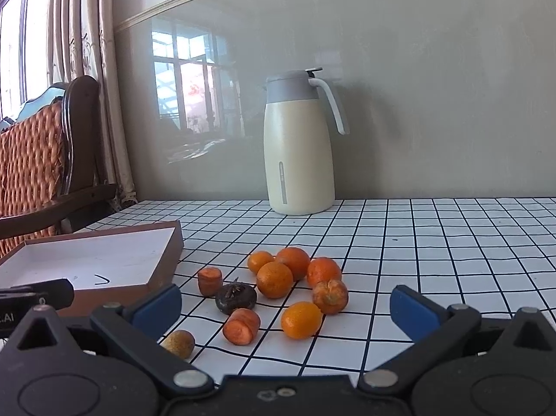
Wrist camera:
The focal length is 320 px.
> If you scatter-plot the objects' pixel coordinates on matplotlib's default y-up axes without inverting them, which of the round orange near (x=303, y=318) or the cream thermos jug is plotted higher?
the round orange
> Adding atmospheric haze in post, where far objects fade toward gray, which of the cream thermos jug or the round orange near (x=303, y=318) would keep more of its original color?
the round orange
